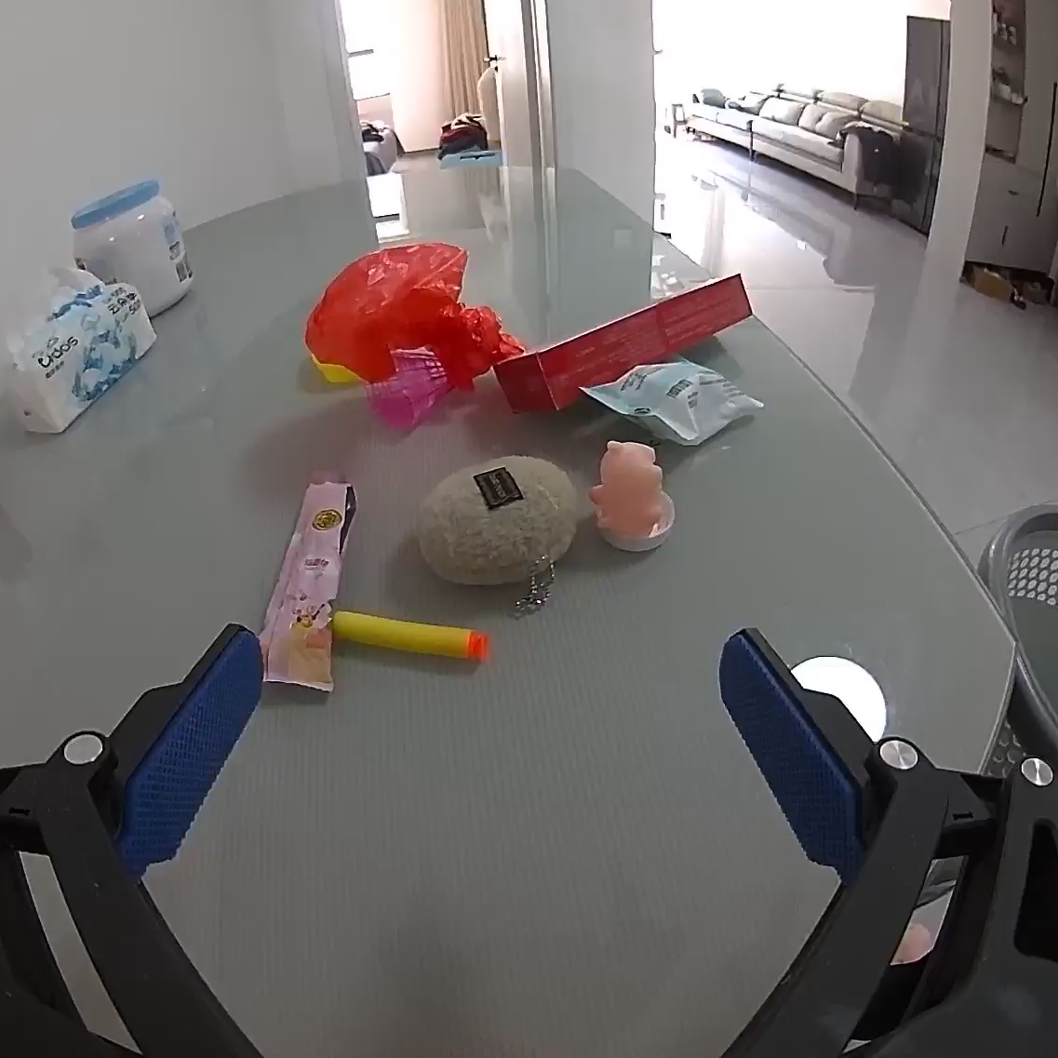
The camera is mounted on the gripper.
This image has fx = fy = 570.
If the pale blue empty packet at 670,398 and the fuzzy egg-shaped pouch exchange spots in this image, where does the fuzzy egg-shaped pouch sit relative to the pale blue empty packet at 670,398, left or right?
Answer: right
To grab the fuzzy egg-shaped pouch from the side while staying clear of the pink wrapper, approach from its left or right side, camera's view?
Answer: right
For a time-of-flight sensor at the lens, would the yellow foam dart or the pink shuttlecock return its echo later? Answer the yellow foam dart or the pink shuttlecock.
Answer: the pink shuttlecock
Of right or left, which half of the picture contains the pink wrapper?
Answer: left
